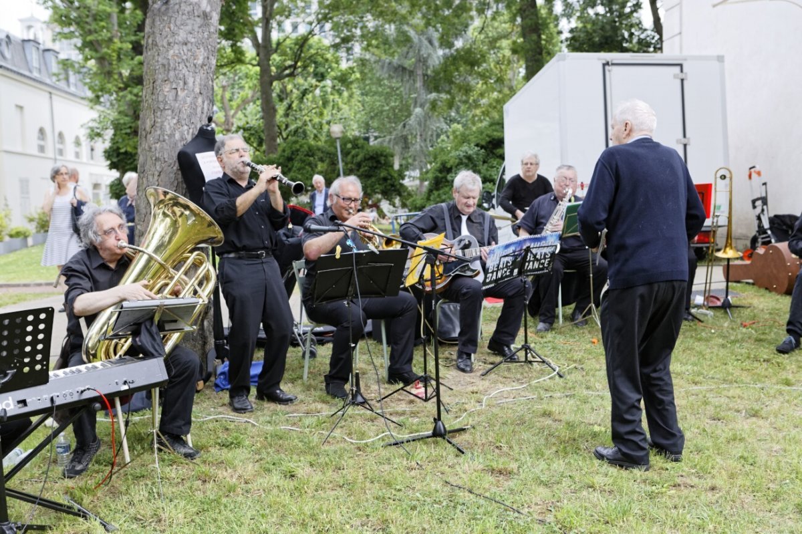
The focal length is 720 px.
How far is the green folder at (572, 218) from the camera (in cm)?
710.2
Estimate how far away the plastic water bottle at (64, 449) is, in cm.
420.7
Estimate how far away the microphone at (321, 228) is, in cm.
413.7
